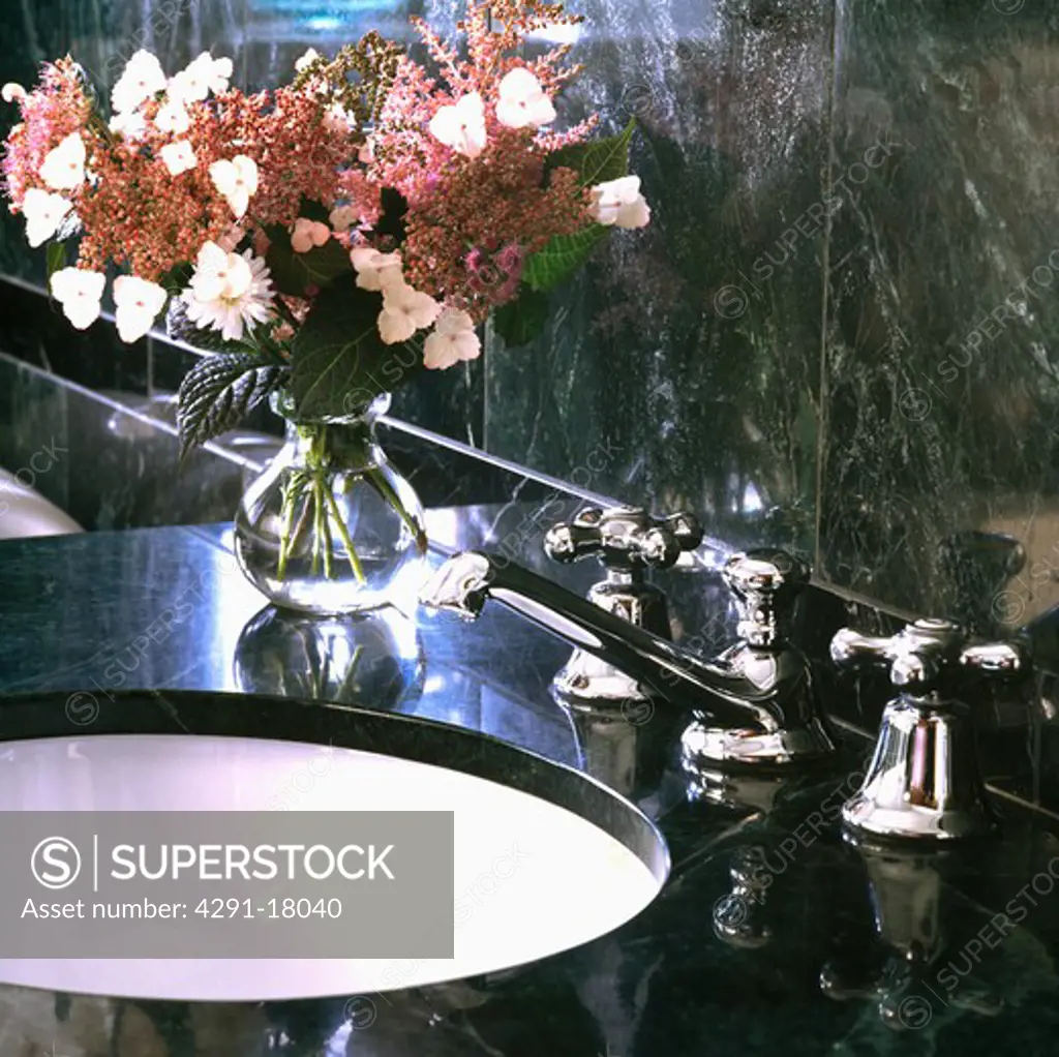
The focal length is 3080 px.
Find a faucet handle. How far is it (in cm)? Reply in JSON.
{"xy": [927, 654], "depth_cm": 118.1}
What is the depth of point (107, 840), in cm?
136.8
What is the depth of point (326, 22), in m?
1.792
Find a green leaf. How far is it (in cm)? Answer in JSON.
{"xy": [346, 355], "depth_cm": 138.9}
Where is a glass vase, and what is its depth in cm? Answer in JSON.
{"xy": [331, 518], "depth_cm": 148.5}
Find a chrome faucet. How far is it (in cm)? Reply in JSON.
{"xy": [667, 673], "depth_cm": 126.4}
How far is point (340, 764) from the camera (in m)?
1.367
